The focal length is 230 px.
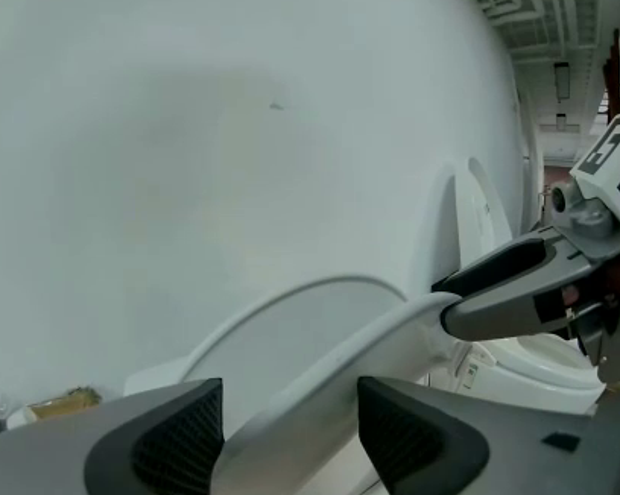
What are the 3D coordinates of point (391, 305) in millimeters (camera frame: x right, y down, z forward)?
(86, 60, 231)

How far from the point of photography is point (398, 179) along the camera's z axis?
22.85 inches

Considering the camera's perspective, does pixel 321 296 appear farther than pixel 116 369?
No

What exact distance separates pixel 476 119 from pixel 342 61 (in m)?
0.91

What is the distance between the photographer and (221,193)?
32.9cm

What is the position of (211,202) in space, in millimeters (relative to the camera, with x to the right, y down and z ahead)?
(-144, -69, 322)

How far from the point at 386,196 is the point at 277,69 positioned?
0.37m

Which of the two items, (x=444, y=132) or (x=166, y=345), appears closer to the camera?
(x=166, y=345)

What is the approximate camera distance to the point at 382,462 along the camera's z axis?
62 millimetres

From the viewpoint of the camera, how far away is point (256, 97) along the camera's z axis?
1.120ft

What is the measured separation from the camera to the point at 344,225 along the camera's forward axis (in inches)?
18.99

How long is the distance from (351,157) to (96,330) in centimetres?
55.0

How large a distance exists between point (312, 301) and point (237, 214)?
22.7 centimetres

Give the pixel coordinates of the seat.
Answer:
(318, 380)

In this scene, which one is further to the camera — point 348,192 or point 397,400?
point 348,192

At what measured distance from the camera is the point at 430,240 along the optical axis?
2.382ft

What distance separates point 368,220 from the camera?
52.5 cm

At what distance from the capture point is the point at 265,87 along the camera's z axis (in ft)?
1.14
